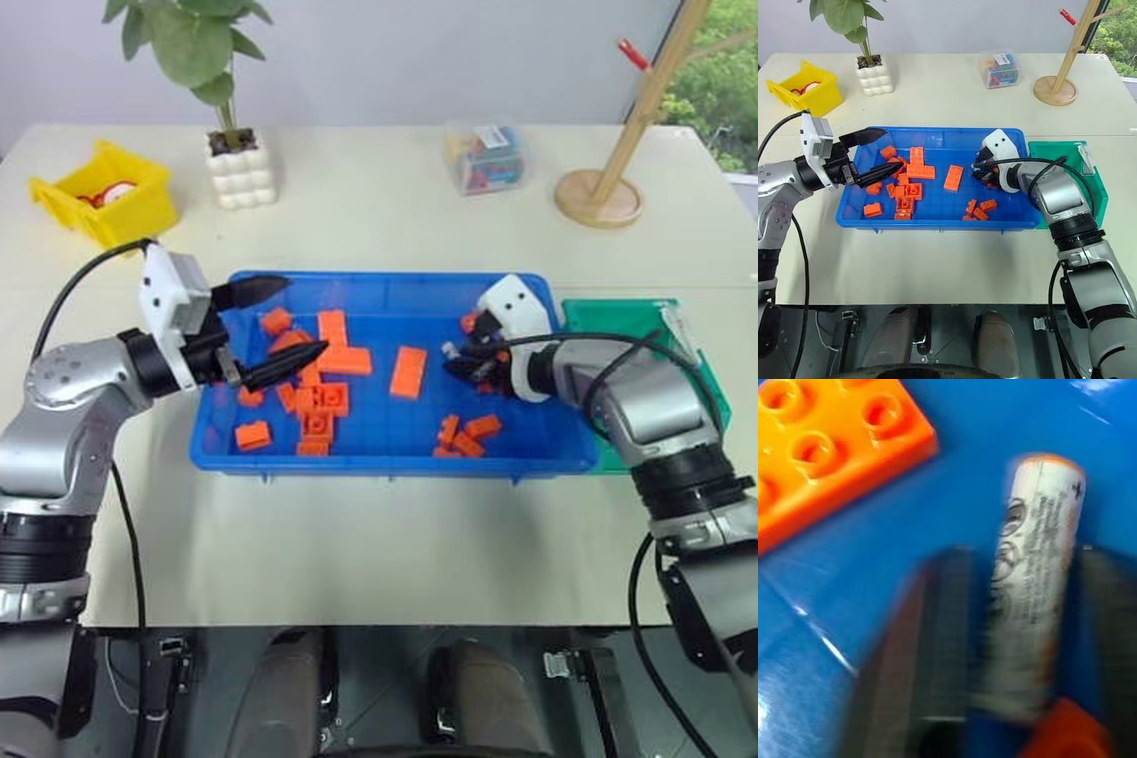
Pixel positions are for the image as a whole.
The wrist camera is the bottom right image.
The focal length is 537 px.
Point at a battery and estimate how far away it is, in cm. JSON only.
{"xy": [1033, 569], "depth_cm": 9.7}
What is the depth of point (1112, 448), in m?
0.114
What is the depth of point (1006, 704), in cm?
9.0
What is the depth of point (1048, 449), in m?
0.115
